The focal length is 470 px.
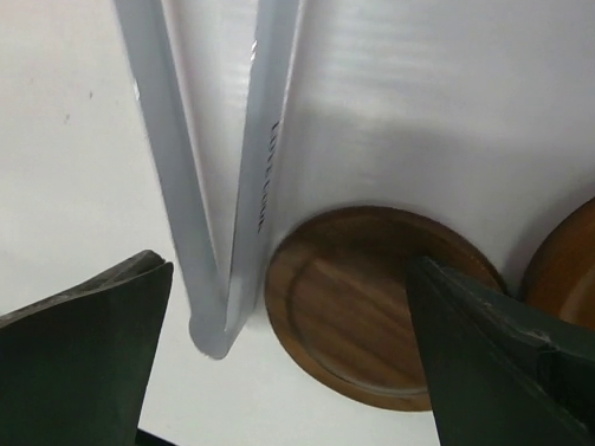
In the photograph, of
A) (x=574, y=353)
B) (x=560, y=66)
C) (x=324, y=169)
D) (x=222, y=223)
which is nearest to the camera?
(x=574, y=353)

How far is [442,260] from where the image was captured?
14.8cm

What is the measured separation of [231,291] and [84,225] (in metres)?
0.08

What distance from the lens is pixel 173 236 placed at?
0.630 ft

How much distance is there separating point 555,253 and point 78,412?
0.13 m

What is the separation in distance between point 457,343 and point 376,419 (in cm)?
11.3

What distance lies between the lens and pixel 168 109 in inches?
6.38

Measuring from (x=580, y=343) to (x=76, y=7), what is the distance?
172 mm

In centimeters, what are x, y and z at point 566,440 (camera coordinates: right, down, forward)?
(3.8, 3.1, 6.7)

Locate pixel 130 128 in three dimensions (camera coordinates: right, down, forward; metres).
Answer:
(-0.062, -0.035, 0.172)

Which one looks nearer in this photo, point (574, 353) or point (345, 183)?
point (574, 353)

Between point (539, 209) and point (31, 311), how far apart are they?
0.437 feet

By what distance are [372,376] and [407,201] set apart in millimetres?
72

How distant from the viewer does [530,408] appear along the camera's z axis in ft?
0.25

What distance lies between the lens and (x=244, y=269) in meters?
0.18

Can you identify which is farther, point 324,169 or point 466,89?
point 324,169

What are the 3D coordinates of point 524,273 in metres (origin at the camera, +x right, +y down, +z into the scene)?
(0.071, 0.016, 0.146)

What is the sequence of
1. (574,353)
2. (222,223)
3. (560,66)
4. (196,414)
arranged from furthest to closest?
(196,414), (222,223), (560,66), (574,353)

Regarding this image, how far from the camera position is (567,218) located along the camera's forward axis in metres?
0.13

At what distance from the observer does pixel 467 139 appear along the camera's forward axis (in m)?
0.13

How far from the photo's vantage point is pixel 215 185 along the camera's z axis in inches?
6.75

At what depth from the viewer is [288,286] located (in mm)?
173

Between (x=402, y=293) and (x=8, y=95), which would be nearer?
(x=402, y=293)
